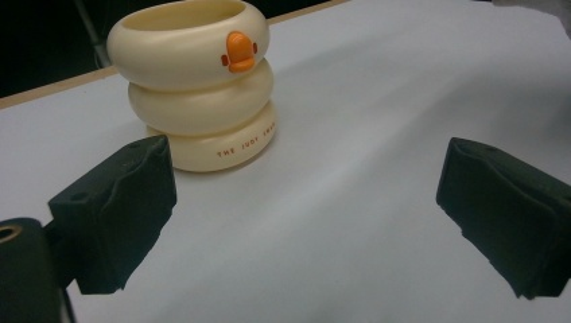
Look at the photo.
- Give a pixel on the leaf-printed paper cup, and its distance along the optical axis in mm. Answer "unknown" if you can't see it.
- unknown
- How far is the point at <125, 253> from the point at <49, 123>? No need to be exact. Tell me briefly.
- I'd say 304mm.
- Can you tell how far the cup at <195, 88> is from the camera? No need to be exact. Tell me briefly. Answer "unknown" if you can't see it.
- The camera is 172mm from the cup at <195, 88>.
